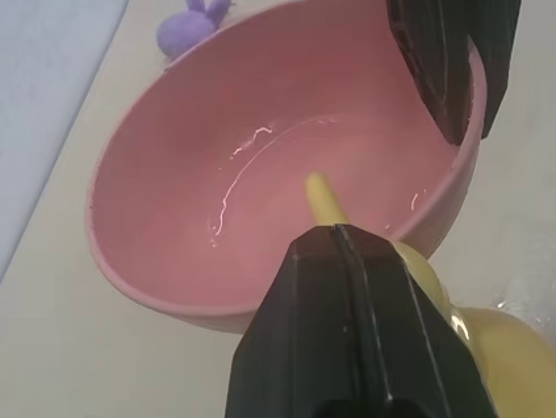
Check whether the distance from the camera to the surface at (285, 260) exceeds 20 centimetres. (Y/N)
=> N
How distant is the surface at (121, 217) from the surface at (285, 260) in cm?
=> 11.5 centimetres
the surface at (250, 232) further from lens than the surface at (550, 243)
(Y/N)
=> N
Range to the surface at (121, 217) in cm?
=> 18.2 centimetres
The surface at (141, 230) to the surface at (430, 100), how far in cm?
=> 10.8 centimetres
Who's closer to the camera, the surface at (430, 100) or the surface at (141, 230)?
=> The surface at (430, 100)
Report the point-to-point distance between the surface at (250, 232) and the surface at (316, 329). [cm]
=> 13.7 centimetres
